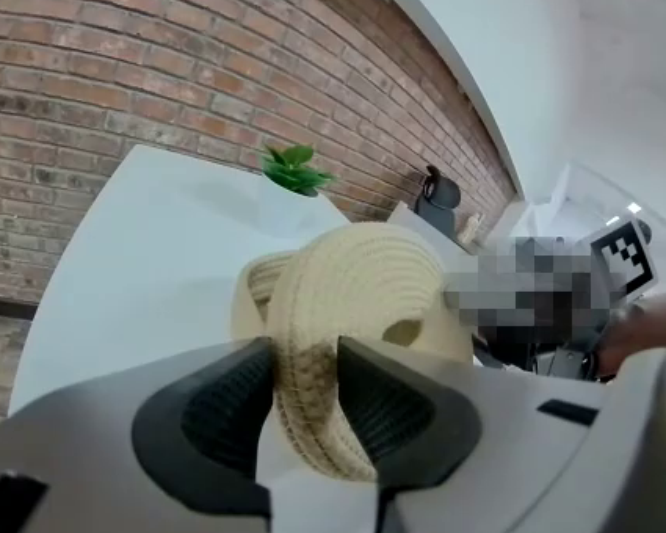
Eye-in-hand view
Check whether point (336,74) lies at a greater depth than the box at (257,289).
Yes
